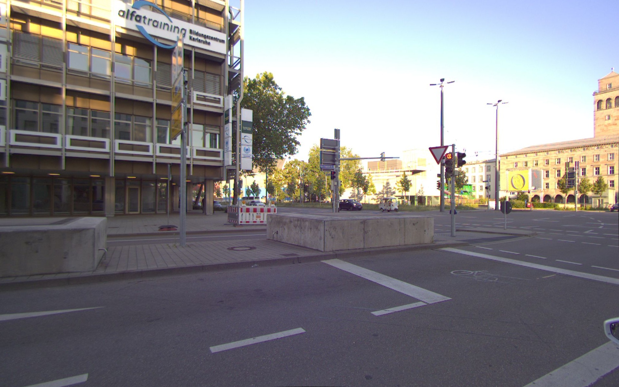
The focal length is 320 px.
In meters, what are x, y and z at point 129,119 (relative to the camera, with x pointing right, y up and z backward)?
(-12.88, 5.18, -22.38)

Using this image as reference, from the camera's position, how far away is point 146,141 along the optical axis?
21.9 meters

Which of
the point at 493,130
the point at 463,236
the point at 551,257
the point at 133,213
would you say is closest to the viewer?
the point at 551,257

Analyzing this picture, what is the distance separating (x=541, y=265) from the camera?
6.82 meters

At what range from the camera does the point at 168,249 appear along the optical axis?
7.73m

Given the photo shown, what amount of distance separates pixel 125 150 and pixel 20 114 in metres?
9.57

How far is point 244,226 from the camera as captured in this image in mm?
15961

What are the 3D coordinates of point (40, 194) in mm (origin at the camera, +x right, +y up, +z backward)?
(-28594, 89, -33492)

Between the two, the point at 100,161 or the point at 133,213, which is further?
the point at 133,213

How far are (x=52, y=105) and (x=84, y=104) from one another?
6.78ft

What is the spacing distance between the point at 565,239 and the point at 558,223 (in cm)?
821

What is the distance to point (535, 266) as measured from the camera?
678 centimetres

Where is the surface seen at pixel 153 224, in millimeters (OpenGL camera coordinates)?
(-8704, -1498, -17410)

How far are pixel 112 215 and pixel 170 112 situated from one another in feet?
59.8

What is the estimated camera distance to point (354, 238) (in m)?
8.11

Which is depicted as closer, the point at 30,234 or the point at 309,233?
the point at 30,234

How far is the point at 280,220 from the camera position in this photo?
972cm

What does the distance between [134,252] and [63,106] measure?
58.5 feet

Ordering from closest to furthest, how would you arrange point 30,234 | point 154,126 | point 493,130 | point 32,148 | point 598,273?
point 30,234 < point 598,273 < point 32,148 < point 154,126 < point 493,130

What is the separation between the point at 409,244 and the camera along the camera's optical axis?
28.6 feet

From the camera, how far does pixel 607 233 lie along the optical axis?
12629mm

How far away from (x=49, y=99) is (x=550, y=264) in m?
26.2
